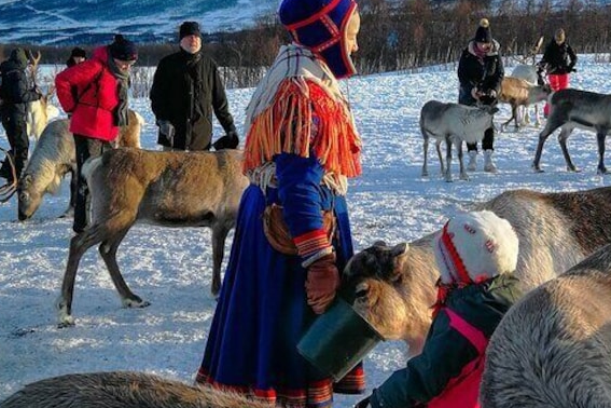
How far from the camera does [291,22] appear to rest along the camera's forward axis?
2643 mm

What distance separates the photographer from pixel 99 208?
5758 mm

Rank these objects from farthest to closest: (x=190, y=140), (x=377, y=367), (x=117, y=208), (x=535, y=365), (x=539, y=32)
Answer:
(x=539, y=32) → (x=190, y=140) → (x=117, y=208) → (x=377, y=367) → (x=535, y=365)

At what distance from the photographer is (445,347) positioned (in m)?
2.51

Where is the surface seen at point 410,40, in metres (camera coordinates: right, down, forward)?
(5.39, -8.43, 38.77)

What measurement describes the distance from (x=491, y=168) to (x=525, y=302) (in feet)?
26.4

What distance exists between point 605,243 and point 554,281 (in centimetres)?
134

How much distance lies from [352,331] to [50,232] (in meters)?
6.21

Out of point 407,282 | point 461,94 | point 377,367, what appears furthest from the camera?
point 461,94

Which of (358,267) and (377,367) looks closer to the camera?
(358,267)

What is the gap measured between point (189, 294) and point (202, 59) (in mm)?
2302

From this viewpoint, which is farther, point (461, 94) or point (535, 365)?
point (461, 94)

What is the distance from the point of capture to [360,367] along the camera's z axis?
2931mm

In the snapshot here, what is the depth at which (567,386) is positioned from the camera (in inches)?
85.6

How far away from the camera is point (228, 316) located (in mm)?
2774

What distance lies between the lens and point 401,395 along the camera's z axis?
247cm

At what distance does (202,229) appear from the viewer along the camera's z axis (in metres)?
7.84

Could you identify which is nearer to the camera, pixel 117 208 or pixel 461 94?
pixel 117 208

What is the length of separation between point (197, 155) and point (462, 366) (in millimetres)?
3976

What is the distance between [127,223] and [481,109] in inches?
245

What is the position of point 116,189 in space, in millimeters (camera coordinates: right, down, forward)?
(-1393, -111, 5747)

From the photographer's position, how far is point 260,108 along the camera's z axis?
8.70 feet

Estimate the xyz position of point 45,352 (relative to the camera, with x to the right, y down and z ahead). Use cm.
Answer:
(-160, 91, 488)
